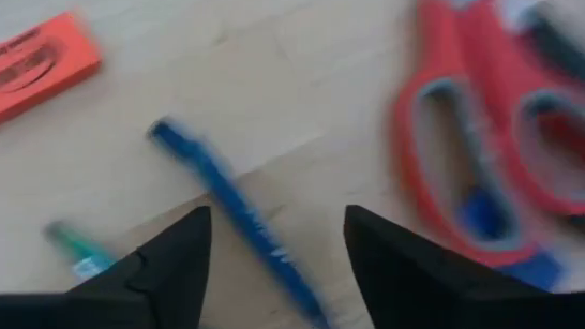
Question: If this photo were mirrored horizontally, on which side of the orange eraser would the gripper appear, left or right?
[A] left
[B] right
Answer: [A] left

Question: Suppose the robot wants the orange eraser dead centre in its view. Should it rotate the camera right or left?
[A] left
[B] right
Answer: [A] left

